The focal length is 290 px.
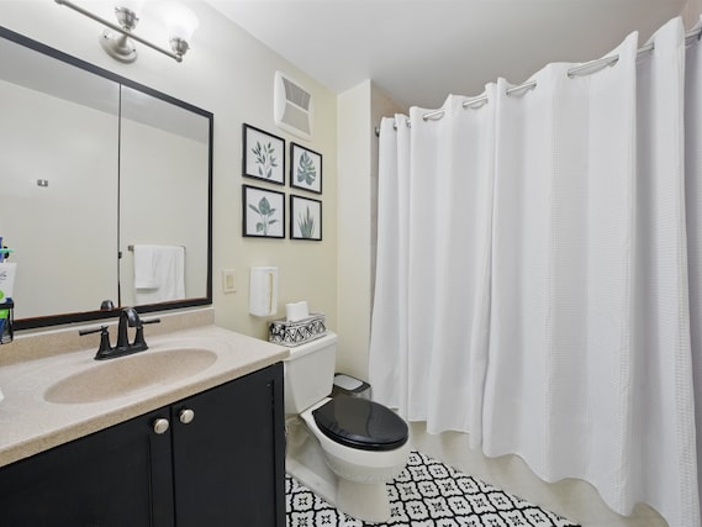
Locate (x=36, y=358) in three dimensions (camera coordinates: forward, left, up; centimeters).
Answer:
(80, 93, -28)

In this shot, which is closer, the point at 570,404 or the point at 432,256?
the point at 570,404

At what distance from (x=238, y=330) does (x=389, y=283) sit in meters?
0.88

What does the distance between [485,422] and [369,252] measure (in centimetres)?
103

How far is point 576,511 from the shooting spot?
4.37 feet

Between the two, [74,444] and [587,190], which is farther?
[587,190]

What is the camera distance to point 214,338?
41.8 inches

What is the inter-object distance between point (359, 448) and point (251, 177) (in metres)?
1.29

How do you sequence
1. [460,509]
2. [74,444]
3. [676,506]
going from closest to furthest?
[74,444], [676,506], [460,509]

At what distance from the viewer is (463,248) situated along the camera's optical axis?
4.93 ft

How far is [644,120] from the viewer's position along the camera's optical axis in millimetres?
1156

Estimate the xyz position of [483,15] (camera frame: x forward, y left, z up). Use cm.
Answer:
(134, -58, 110)

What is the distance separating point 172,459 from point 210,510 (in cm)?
21

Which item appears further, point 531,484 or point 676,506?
point 531,484

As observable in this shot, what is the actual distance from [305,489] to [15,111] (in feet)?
5.97

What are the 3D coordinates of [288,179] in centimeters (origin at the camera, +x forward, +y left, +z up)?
(157, 35, 45)

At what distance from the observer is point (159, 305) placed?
1090mm

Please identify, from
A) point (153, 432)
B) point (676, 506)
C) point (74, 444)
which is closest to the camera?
point (74, 444)

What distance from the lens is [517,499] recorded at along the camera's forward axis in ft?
4.75

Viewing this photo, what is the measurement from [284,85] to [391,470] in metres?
1.88

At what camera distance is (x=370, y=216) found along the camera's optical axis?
179 centimetres

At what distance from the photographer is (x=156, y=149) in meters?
1.09

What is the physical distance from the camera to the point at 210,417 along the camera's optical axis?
29.4 inches
